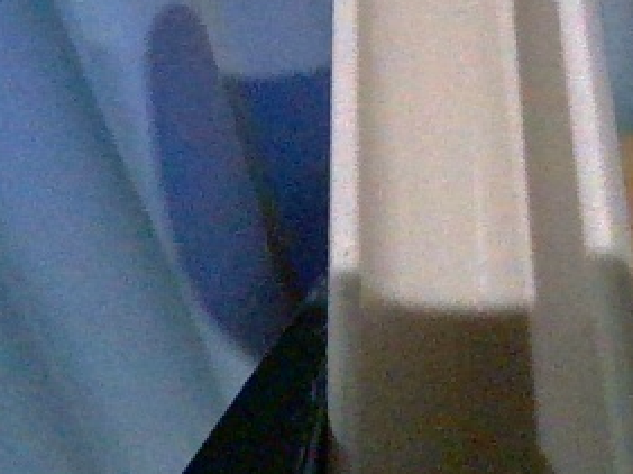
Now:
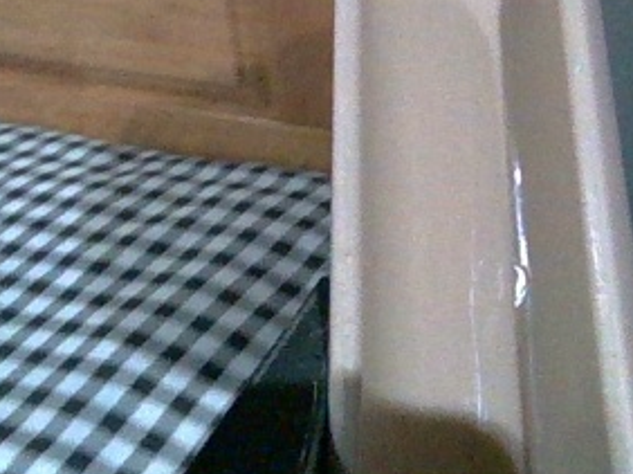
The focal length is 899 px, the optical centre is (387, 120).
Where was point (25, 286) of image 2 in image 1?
out of view
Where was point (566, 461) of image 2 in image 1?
moved
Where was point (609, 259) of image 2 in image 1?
moved
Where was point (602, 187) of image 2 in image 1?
moved
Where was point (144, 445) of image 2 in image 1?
out of view
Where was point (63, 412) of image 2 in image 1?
out of view
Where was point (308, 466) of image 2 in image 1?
on the gripper
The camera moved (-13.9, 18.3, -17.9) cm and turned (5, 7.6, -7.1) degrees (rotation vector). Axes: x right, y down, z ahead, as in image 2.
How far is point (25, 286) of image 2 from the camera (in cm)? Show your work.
Same point in image 1: out of view, so can't triangulate
Estimated depth ≈ 50.6 cm
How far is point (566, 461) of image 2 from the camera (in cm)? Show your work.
Same point in image 1: it moved, so can't triangulate
Estimated depth ≈ 7.9 cm
